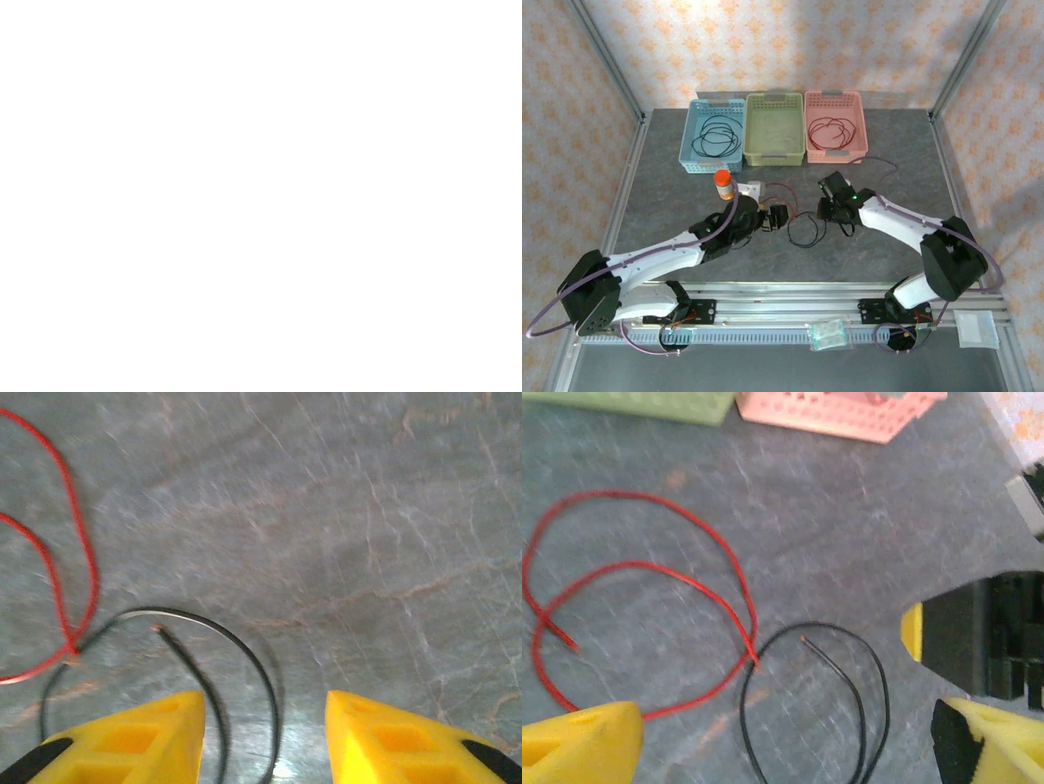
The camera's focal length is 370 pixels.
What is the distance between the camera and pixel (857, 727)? 26.3 centimeters
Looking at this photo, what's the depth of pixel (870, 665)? 29.1 centimeters
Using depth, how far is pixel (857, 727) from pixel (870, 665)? 5.1 centimeters
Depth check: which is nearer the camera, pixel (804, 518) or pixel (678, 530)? pixel (678, 530)
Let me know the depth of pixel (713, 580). 25.6 centimeters
